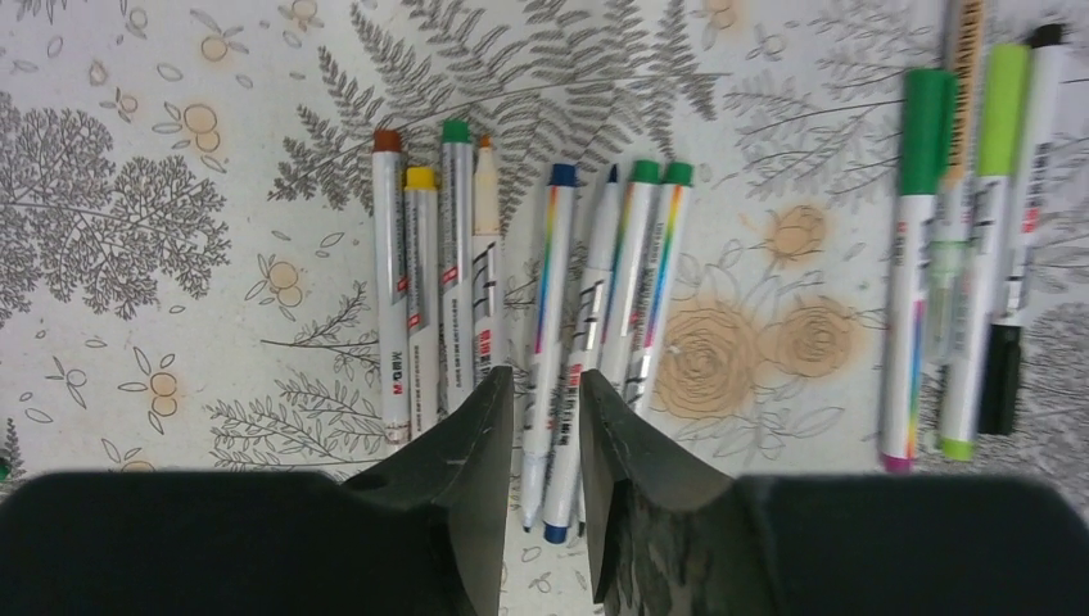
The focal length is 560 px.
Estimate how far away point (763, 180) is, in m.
0.193
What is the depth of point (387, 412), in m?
0.194
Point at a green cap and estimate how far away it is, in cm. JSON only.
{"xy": [931, 84], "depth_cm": 18.0}
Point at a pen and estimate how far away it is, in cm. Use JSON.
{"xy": [1007, 69], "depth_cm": 17.9}
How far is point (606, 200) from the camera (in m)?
0.185
